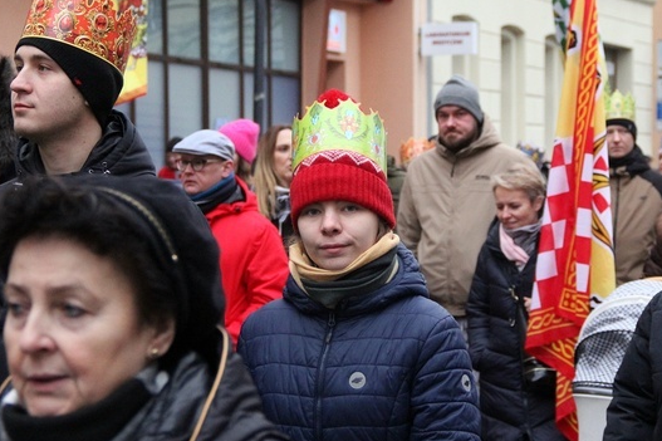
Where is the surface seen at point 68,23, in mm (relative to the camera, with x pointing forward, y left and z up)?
(4076, 715, 537)

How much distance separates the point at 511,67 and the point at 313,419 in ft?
69.4

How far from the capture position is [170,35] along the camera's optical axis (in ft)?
57.7

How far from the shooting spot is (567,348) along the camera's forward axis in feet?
22.7

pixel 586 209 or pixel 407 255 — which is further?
pixel 586 209

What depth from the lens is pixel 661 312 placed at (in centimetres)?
489

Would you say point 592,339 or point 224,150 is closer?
point 592,339

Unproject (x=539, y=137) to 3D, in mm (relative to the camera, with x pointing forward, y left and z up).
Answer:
(25173, -3509, 1395)

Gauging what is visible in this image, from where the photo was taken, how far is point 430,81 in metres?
20.2

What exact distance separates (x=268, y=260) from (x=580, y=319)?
160 cm

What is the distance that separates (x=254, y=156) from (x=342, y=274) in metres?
5.38

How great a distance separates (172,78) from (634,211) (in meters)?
9.44

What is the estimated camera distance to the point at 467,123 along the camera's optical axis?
853 cm

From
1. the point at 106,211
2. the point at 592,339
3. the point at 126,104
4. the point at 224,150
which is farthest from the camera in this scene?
the point at 126,104

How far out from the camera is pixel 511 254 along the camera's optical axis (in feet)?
24.1

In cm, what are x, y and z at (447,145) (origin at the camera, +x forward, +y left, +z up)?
(852, -67, 43)

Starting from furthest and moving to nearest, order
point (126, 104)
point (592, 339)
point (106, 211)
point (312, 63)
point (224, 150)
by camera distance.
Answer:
point (312, 63), point (126, 104), point (224, 150), point (592, 339), point (106, 211)

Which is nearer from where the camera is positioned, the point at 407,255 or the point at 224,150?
the point at 407,255

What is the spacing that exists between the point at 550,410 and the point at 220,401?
201 inches

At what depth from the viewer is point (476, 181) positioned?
8.42 m

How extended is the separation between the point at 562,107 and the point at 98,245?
18.1 ft

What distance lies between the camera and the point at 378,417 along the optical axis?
3791 mm

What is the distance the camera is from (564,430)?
6.79m
